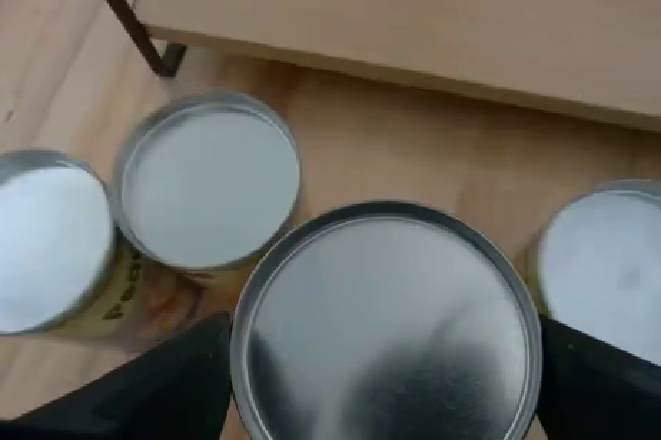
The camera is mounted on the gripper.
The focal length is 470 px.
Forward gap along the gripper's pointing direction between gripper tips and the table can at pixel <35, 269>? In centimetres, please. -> 4.0
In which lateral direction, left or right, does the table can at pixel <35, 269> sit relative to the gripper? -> left
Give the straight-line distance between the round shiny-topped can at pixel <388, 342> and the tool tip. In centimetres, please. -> 1.5
